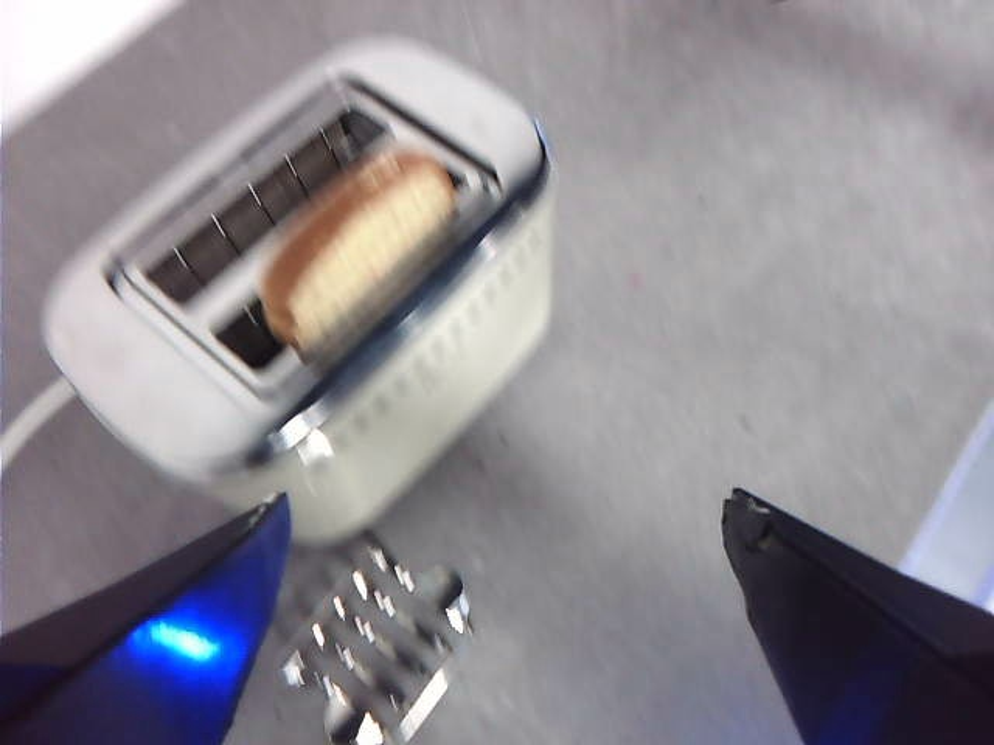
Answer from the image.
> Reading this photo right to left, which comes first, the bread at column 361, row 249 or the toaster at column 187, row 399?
the bread
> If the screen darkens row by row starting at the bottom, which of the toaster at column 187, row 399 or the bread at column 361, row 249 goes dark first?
the toaster
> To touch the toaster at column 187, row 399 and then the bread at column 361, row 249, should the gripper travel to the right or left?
right
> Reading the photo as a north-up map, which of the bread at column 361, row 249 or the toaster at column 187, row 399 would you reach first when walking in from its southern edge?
the toaster
